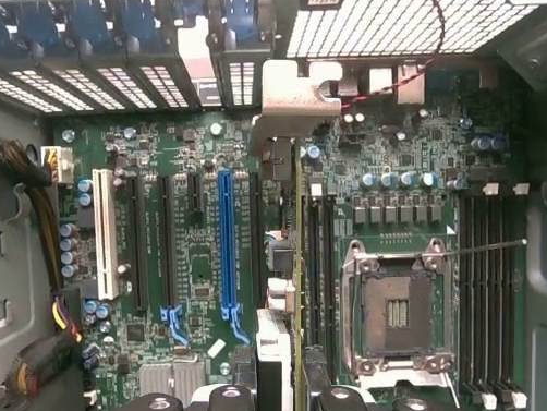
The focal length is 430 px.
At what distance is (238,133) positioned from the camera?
0.961 feet

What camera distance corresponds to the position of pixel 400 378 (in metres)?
0.29

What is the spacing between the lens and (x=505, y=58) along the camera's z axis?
25.2 centimetres

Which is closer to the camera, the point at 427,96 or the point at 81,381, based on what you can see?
the point at 81,381

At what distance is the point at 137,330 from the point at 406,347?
0.19 meters

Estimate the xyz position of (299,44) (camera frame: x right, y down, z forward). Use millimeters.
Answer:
(14, -87, 237)

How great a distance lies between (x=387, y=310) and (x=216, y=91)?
0.601 ft

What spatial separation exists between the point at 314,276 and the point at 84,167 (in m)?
0.17

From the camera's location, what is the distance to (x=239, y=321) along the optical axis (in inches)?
11.43

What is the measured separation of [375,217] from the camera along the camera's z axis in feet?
0.96

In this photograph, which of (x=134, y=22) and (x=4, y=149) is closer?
(x=134, y=22)

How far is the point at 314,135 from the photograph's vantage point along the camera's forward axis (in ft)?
0.97

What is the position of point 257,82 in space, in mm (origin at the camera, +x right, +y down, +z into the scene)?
(-9, -65, 232)

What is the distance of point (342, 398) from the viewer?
0.346ft

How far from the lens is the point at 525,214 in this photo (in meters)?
0.30

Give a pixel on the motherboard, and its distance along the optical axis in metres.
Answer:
(178,258), 0.289 metres

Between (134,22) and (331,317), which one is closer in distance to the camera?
(134,22)

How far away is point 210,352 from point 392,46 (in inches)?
8.79
